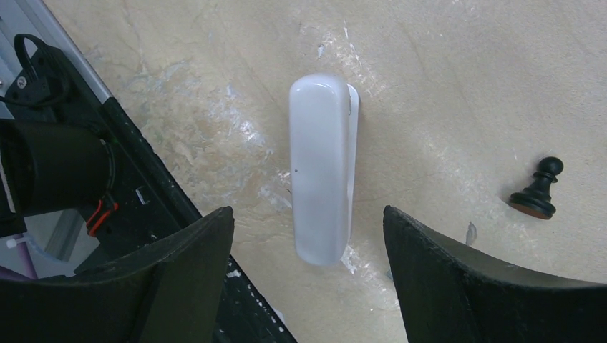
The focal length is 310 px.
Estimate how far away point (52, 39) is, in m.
0.253
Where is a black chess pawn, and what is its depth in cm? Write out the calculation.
Pixel: (530, 200)
Opposite edges: (527, 213), (556, 157)
Size in the image = sqrt((556 - 527)^2 + (213 - 157)^2) = 63 px
Actual size: about 3.3 cm
Depth = focal length * actual size / size in the image = 310 * 3.3 / 63 = 16.2 cm
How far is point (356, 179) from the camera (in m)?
0.201
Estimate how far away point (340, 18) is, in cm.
19.4
